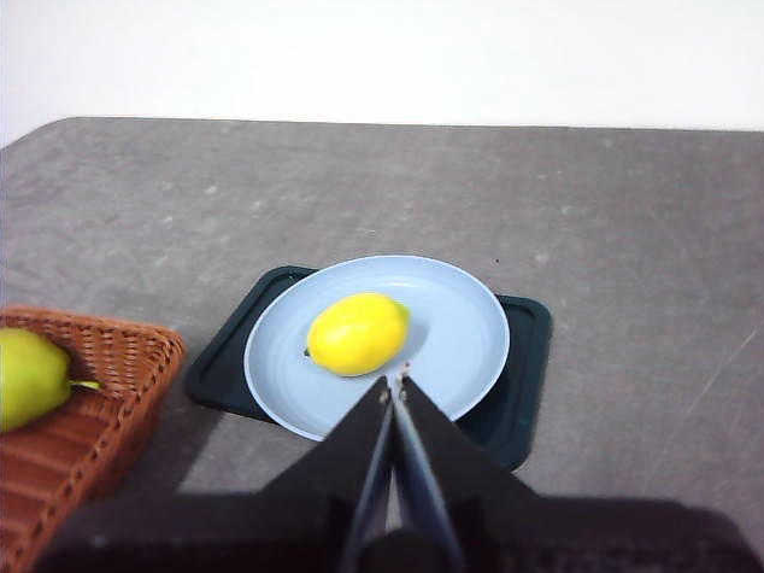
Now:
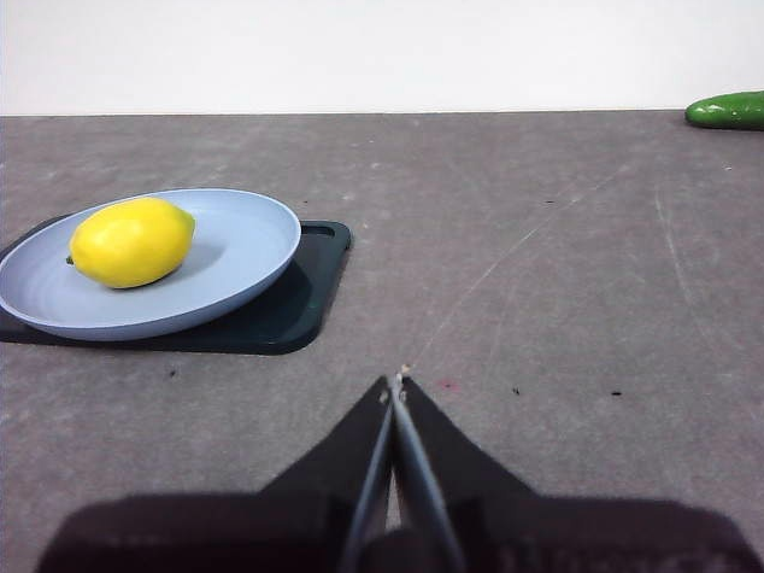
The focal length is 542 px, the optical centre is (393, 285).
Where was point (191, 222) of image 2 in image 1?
[407, 318]
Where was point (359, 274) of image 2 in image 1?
[563, 374]
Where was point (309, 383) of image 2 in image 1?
hidden
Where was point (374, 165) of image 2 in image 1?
[565, 210]
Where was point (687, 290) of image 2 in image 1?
out of view
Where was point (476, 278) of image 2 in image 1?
[692, 396]
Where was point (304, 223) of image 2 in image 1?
[503, 301]
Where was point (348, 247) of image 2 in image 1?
[548, 335]
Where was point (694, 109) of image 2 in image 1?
out of view
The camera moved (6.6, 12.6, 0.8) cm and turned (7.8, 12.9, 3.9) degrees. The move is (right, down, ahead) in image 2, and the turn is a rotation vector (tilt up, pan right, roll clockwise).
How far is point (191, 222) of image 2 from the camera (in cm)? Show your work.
In image 1: (407, 318)
Lens distortion: small
Corrected for the turn = (407, 318) rotated by (-7.8, -12.9, -3.9) degrees = (287, 398)
Parallax in y = 398 - 222 = 176 px
Pixels from centre = 398 - 285 = 113 px
Depth = (focal length * move down - pixels from centre * move ahead) / parallax = (542 * 12.6 - 113 * 0.8) / 176 = (6829.2 - 90.4) / 176 = 6738.8 / 176 = 38.3 cm
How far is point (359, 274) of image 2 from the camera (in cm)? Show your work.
In image 1: (563, 374)
Lens distortion: small
Corrected for the turn = (563, 374) rotated by (-7.8, -12.9, -3.9) degrees = (447, 439)
Parallax in y = 439 - 274 = 165 px
Pixels from centre = 439 - 285 = 154 px
Depth = (focal length * move down - pixels from centre * move ahead) / parallax = (542 * 12.6 - 154 * 0.8) / 165 = (6829.2 - 123.2) / 165 = 6706 / 165 = 40.6 cm
